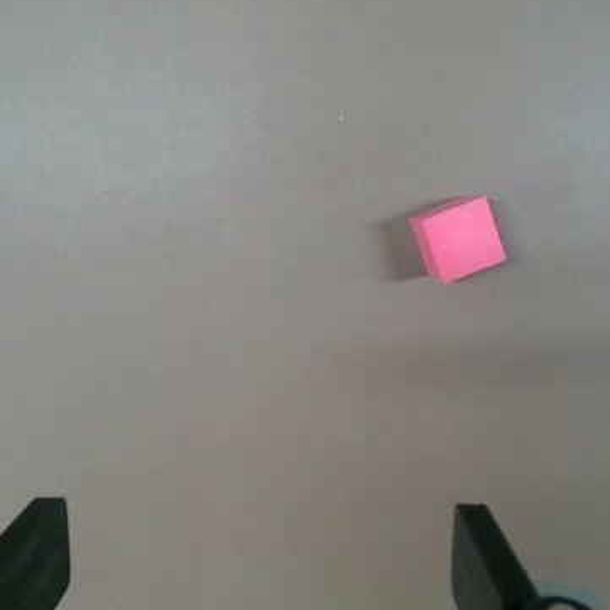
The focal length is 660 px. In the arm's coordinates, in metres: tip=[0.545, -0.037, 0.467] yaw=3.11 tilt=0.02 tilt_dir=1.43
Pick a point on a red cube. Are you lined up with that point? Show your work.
Red cube: at (458, 239)
Going straight down, the gripper lands at: (293, 302)
Gap right in the picture ≈ 0.145 m
Gap up in the picture ≈ 0.060 m
Picture right, in the arm's axes = (cos(yaw), sin(yaw)) = (cos(3.11), sin(3.11)) = (-1.000, 0.032)
Picture up, in the arm's axes = (-sin(yaw), cos(yaw)) = (-0.032, -1.000)
Move = gap right · picture right + gap up · picture up = 0.145 · (-1.000, 0.032) + 0.060 · (-0.032, -1.000) = (-0.147, -0.055) m
Target = tip + move = (0.545, -0.037) + (-0.147, -0.055) = (0.398, -0.092) m
Length of the move = √((-0.147)² + (-0.055)²) = 0.157 m
Lined up (within 0.02 m)? 0.157 ≥ 0.02, so no
